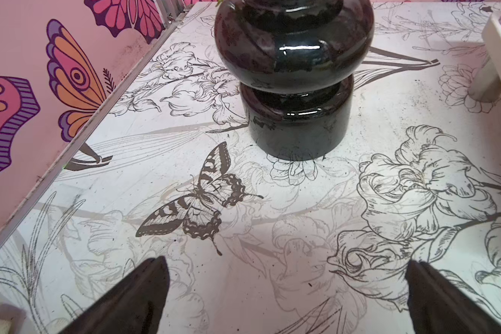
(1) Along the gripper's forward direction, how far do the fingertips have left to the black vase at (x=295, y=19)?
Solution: Around 3.1 inches to go.
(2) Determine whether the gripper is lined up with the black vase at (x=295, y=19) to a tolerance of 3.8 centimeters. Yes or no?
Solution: No.
